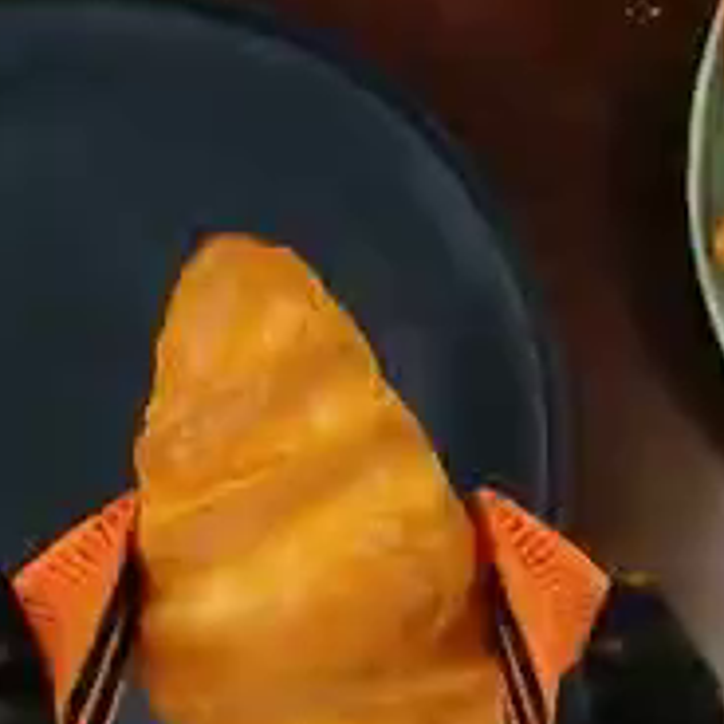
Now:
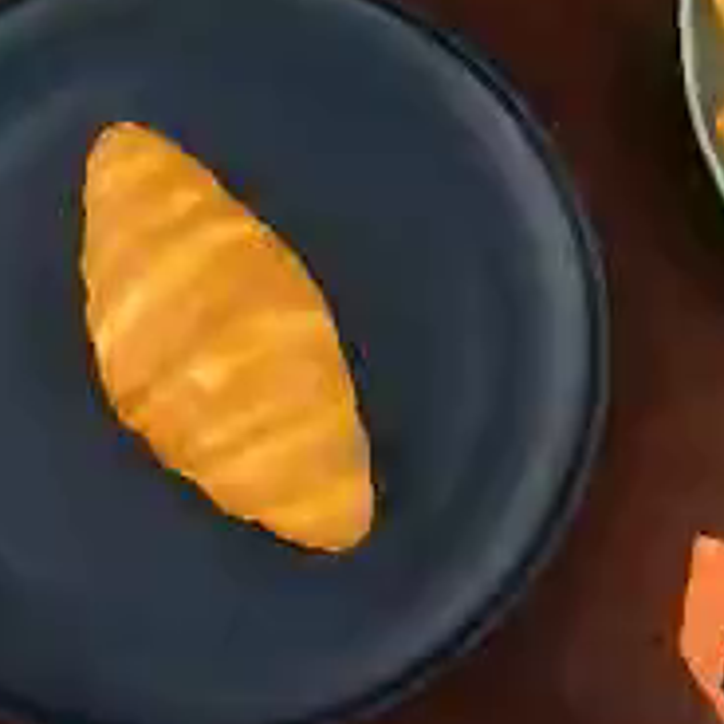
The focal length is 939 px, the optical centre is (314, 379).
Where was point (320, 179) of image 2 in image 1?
hidden
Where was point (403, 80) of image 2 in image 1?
[359, 160]
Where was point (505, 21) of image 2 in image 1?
[486, 74]
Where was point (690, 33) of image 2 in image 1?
[703, 114]
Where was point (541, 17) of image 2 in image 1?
[528, 71]
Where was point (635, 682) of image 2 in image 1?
out of view
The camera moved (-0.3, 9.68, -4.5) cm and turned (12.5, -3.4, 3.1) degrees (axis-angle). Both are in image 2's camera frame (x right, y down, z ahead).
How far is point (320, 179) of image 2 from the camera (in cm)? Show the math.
Match in image 1: hidden, so can't triangulate
Estimated depth ≈ 31.4 cm
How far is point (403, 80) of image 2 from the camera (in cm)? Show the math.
Match in image 1: (359, 160)
Lens distortion: small
With the camera's turn undone = (359, 160) rotated by (-12.5, 3.4, -3.1) degrees = (407, 365)
Shift in y = 365 - 80 = 285 px
Pixels from centre = 365 - 379 = -14 px
Depth = (focal length * move down - pixels from centre * move ahead) / shift = (939 * 9.68 - (-14) * (-4.5)) / 285 = (9089.52 - 63) / 285 = 9026.52 / 285 = 31.7 cm
